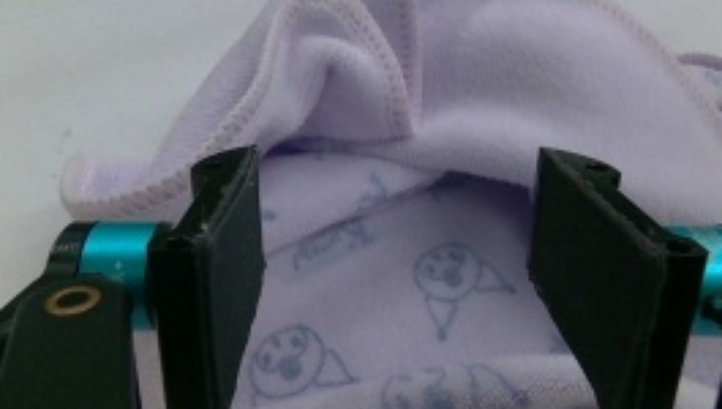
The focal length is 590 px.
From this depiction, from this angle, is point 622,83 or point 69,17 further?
point 69,17

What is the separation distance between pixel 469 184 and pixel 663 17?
0.494ft

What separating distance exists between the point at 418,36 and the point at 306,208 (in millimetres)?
59

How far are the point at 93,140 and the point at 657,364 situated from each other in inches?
6.82

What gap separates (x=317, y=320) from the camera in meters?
0.162

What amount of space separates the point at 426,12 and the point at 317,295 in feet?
0.289

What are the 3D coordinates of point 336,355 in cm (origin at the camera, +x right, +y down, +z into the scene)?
(-0.7, 3.9, 15.8)

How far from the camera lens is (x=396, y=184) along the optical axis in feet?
0.578

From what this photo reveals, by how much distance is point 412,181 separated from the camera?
7.01 inches

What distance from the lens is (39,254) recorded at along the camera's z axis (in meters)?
0.164

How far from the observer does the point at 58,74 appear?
0.669 feet

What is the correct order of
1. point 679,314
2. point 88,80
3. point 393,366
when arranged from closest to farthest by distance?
point 679,314 < point 393,366 < point 88,80

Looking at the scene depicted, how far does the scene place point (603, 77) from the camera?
0.168 metres

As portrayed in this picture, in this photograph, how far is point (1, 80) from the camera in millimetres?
199

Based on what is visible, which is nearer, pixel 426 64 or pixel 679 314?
pixel 679 314

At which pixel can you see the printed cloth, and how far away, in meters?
[472, 72], 0.173 meters

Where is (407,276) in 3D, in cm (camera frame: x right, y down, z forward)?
(1.3, 2.0, 17.2)

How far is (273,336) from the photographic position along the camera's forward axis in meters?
0.157
